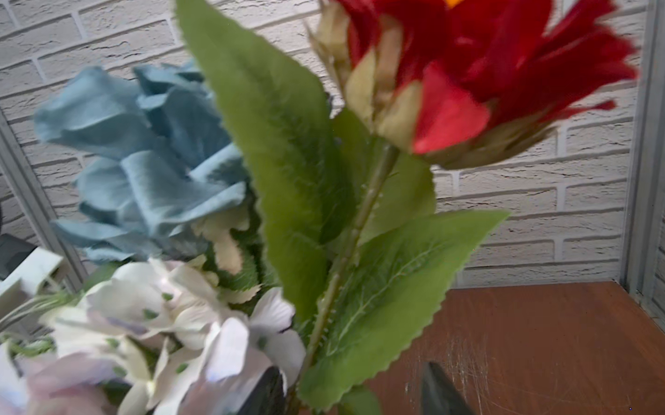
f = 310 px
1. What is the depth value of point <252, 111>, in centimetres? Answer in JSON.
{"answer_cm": 8.1}
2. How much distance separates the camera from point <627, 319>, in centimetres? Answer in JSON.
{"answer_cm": 43.8}
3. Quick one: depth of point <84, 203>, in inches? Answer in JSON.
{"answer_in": 4.2}
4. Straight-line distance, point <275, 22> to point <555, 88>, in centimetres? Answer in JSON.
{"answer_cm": 54.1}
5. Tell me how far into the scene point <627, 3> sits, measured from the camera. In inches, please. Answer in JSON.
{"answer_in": 15.8}
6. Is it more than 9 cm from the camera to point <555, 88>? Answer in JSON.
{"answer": false}
